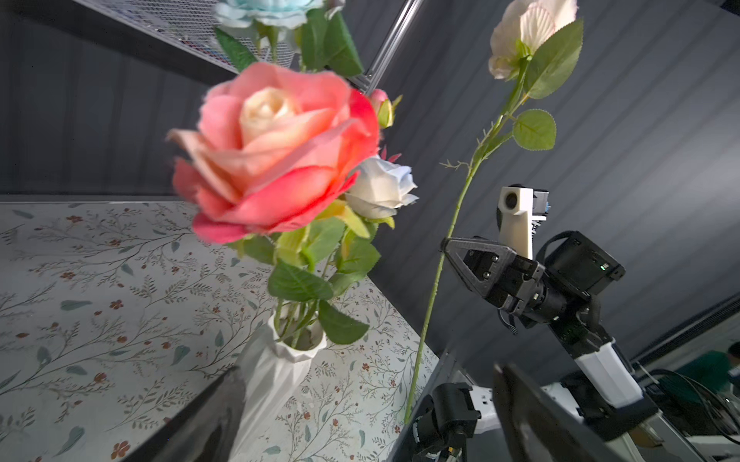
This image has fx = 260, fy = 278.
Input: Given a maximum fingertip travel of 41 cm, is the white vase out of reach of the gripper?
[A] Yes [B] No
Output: [B] No
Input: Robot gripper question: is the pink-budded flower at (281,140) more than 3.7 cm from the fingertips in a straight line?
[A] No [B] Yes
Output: [B] Yes
